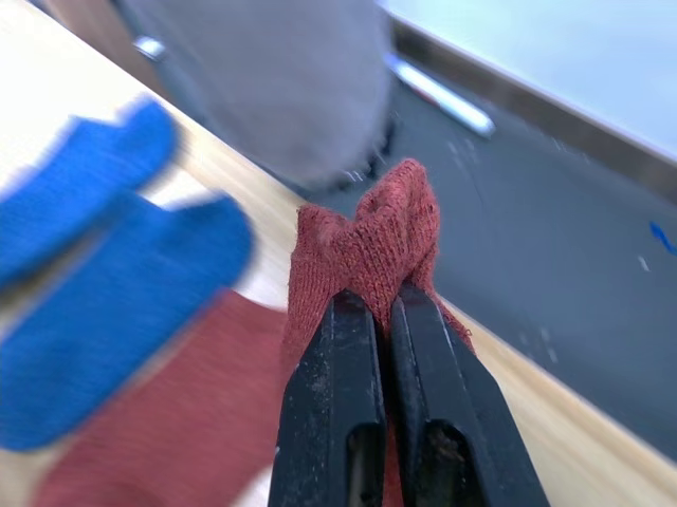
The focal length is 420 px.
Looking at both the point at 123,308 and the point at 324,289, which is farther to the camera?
the point at 123,308

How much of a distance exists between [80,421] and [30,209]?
15.6 cm

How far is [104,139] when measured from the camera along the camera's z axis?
31.0 centimetres

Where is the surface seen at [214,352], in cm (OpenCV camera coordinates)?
(-7.4, 5.9, 24.5)

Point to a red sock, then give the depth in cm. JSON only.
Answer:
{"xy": [370, 238], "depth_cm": 8.9}

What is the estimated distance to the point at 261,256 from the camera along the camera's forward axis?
269 millimetres

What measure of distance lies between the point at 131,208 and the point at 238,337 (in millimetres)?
121

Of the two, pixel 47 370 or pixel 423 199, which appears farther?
pixel 47 370

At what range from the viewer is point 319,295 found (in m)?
0.10

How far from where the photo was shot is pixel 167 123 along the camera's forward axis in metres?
0.31

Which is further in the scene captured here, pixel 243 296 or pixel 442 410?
pixel 243 296

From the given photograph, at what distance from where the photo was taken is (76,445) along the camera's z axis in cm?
22.8

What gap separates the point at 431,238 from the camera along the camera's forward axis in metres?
0.10

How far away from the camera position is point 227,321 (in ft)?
0.82

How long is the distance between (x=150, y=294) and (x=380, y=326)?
22.1 cm

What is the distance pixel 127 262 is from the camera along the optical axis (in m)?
0.27

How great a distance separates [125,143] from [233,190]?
9.3 cm

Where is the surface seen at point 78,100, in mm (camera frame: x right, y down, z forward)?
(-229, -133, 361)
